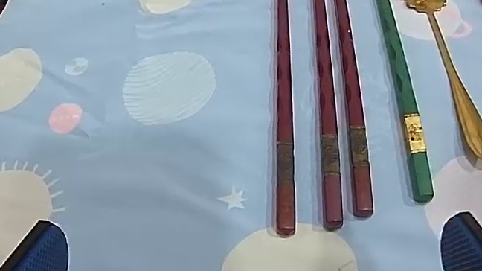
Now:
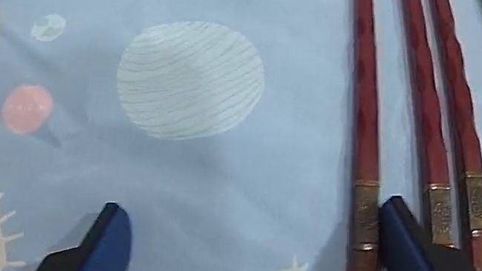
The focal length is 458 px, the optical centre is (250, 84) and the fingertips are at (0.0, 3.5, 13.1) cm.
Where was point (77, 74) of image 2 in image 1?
[97, 93]
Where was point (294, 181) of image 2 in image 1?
[237, 142]
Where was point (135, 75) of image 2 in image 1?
[134, 89]
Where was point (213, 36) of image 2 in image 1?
[184, 60]
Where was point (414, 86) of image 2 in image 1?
[318, 76]
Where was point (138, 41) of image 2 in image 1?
[136, 68]
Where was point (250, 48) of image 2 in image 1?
[207, 65]
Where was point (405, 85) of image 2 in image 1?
[313, 76]
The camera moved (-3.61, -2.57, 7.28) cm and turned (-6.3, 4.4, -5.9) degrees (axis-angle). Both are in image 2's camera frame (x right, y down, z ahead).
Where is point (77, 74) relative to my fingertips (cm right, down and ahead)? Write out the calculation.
Same point in image 1: (97, 93)
Lens distortion: small
With the camera's turn undone = (97, 93) rotated by (6.3, -4.4, 5.9) degrees = (58, 24)
Shift in y = 24 − 74 = -50 px
Pixels from centre = 24 − 84 = -60 px
Depth = (focal length × move down − pixels from centre × move ahead) ÷ shift = (458 × (-2.57) − (-60) × 7.28) ÷ (-50) = (-1177.06 − (-436.8)) ÷ (-50) = -740.26 ÷ (-50) = 14.8 cm
Right of the camera ≈ -5.9 cm
Down from the camera ≈ -0.3 cm
Offset = (right, down, depth) − fingertips = (-5.9, -0.3, 14.8) − (0.0, 3.5, 13.1) = (-5.9, -3.8, 1.7) cm
Between the fingers? no
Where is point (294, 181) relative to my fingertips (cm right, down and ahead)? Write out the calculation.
Same point in image 1: (237, 142)
Lens distortion: small
With the camera's turn undone = (237, 142) rotated by (6.3, -4.4, 5.9) degrees = (199, 88)
Shift in x = 199 − 294 = -95 px
Pixels from centre = 199 − 250 = -51 px
Depth = (focal length × move right − pixels from centre × move ahead) ÷ shift = (458 × (-3.61) − (-51) × 7.28) ÷ (-95) = (-1653.38 − (-371.28)) ÷ (-95) = -1282.1 ÷ (-95) = 13.5 cm
Right of the camera = (x − centre x) × depth ÷ focal length = (294 − 250) × 13.5 ÷ 458 = 1.3 cm
Down from the camera = (y − centre y) × depth ÷ focal length = (181 − 84) × 13.5 ÷ 458 = 2.9 cm
Offset = (right, down, depth) − fingertips = (1.3, 2.9, 13.5) − (0.0, 3.5, 13.1) = (1.3, -0.6, 0.4) cm
Between the fingers? maybe
